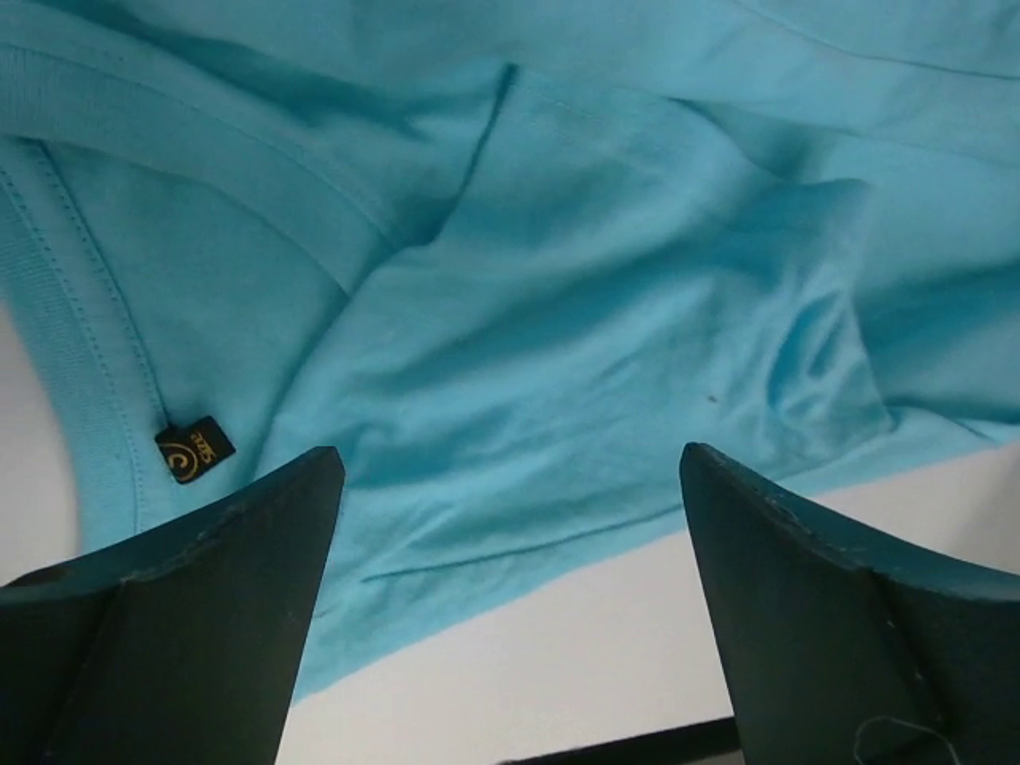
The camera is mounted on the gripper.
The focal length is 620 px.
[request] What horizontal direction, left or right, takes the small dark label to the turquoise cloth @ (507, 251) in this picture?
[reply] Right
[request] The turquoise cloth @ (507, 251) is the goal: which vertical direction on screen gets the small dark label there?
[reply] Up
